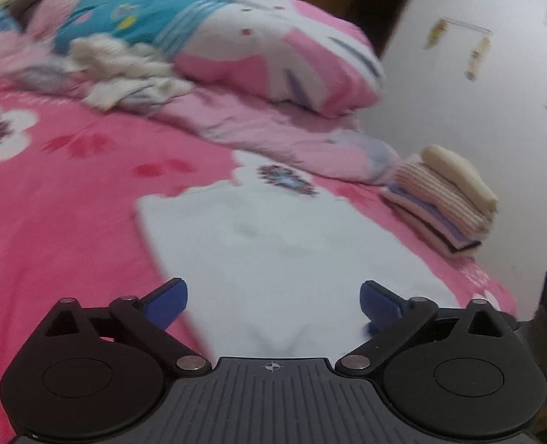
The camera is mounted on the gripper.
the spot at (223, 326) vs the spot at (135, 311) nearer: The spot at (135, 311).
sensor-to-spot at (287, 98) distance: 753 mm.
depth to the spot at (125, 241): 246 mm.
distance camera to the spot at (329, 42): 643 mm.
the spot at (224, 41) depth from viewpoint: 596 mm.
depth at the spot at (493, 286): 591 mm.
